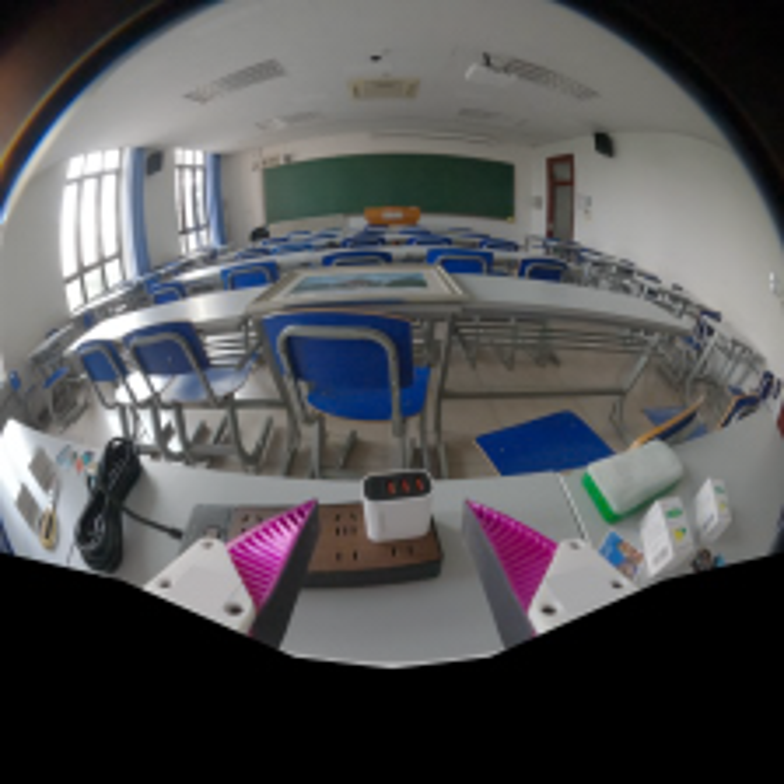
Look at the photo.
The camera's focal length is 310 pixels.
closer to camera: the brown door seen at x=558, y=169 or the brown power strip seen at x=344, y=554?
The brown power strip, I think.

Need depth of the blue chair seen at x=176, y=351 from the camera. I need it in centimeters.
The depth is 80.5 cm.

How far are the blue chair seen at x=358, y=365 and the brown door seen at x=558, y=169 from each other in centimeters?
My estimate is 668.9 cm.

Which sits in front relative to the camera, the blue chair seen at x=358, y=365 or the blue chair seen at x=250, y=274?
The closer one is the blue chair seen at x=358, y=365.

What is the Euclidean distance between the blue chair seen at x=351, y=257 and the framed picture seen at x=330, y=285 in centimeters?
Just about 67.2 cm.

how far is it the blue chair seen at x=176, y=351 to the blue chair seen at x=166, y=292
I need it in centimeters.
Around 110.7 cm, point to point.

